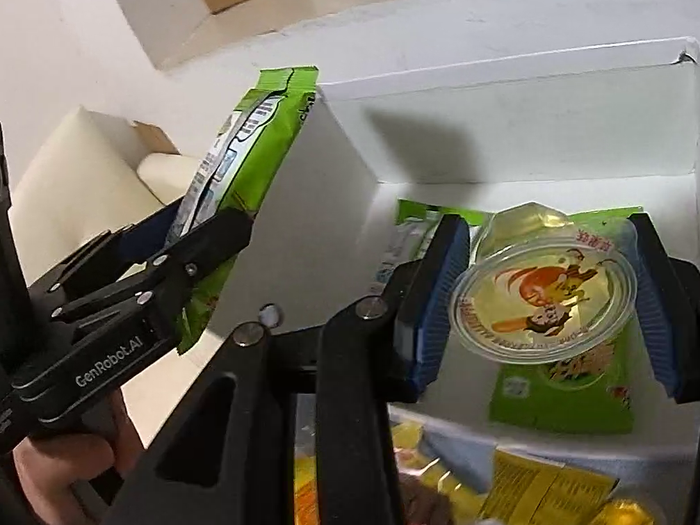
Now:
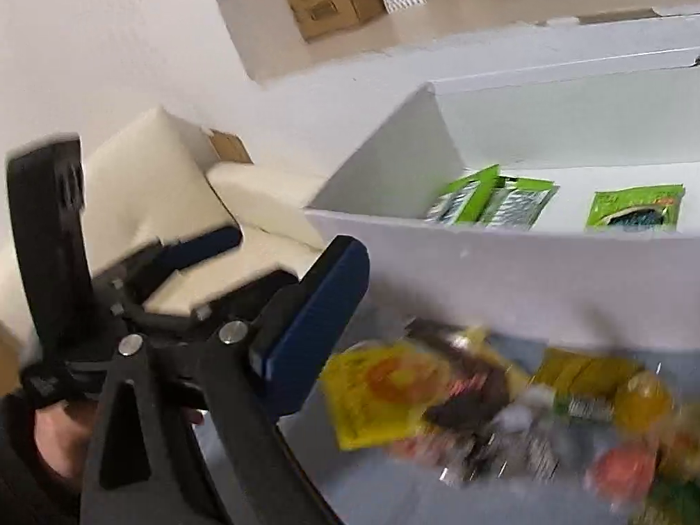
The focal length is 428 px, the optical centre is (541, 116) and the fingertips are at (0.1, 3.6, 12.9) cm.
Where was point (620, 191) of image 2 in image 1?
[569, 218]
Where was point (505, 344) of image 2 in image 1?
[445, 444]
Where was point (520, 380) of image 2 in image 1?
[467, 512]
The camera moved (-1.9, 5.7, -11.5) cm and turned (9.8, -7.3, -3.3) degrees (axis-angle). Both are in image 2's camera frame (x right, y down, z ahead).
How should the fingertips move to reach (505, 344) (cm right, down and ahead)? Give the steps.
Match in image 1: (445, 444)
Lens distortion: too large to triangulate
Estimated depth ≈ 28.0 cm
Right of the camera ≈ -2.6 cm
Down from the camera ≈ 16.6 cm
Offset = (right, down, depth) − fingertips = (-2.6, 16.6, 28.0) − (0.1, 3.6, 12.9) = (-2.7, 13.0, 15.1) cm
If I closed now, would that point be between the fingertips? no
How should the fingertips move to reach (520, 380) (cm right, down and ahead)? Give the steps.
Match in image 1: (467, 512)
Lens distortion: too large to triangulate
Estimated depth ≈ 22.8 cm
Right of the camera ≈ -1.3 cm
Down from the camera ≈ 16.3 cm
Offset = (right, down, depth) − fingertips = (-1.3, 16.3, 22.8) − (0.1, 3.6, 12.9) = (-1.4, 12.7, 9.9) cm
If I closed now, would that point be between the fingertips? no
